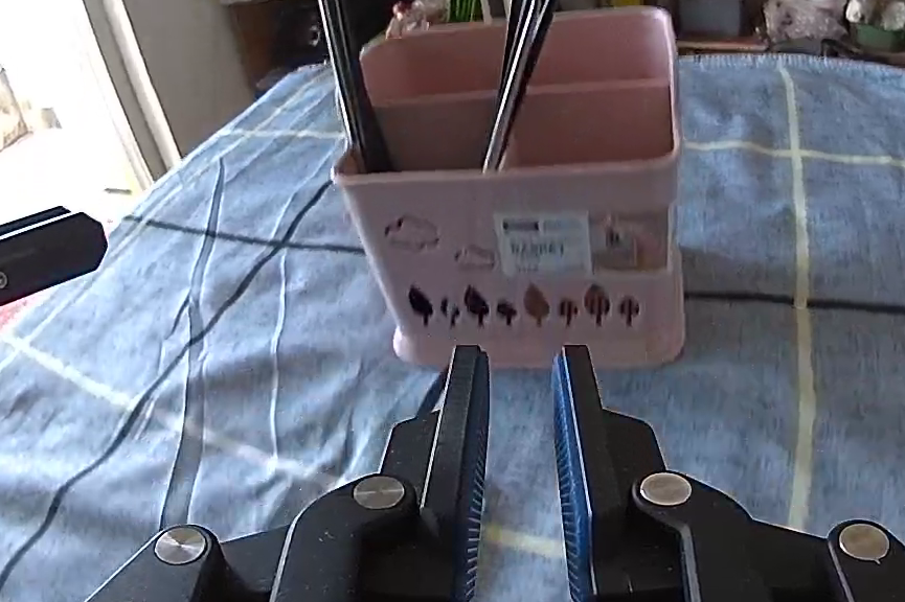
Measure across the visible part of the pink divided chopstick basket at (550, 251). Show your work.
True size ≈ 13.7 cm
Opposite edges: (342, 192), (677, 186)
Apparent size = √((677 - 342)² + (192 - 186)²) = 335 px
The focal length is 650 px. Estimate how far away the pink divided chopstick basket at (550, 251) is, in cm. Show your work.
Distance from the camera = focal length × true size / apparent size = 650 × 13.7 / 335 = 26.6 cm
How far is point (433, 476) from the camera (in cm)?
8.2
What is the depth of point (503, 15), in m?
1.290
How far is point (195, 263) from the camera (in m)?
0.415
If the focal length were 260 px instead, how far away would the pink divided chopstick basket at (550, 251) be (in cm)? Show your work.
Distance from the camera = focal length × true size / apparent size = 260 × 13.7 / 335 = 10.6 cm
